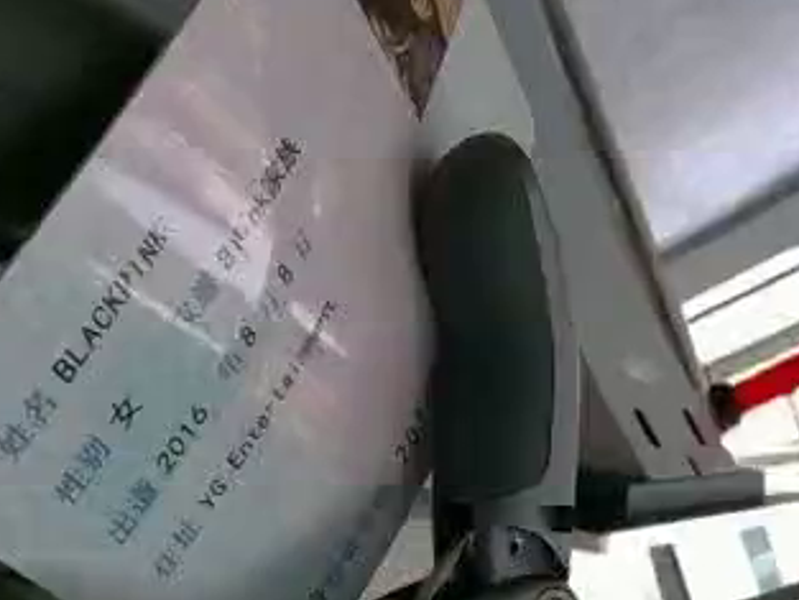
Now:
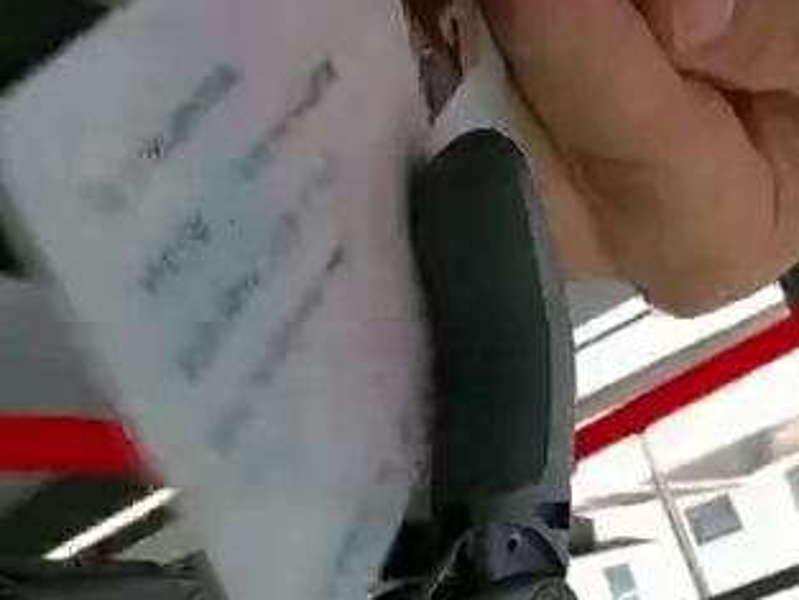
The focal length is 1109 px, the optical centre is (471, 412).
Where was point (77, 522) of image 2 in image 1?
hidden
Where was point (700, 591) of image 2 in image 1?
out of view
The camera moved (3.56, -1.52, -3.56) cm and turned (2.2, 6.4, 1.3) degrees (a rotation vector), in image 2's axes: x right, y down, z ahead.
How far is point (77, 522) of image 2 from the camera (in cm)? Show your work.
Match in image 1: hidden, so can't triangulate
Depth ~ 351.7 cm
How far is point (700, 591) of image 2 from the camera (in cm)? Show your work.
Match in image 1: out of view, so can't triangulate
Depth ~ 371.1 cm
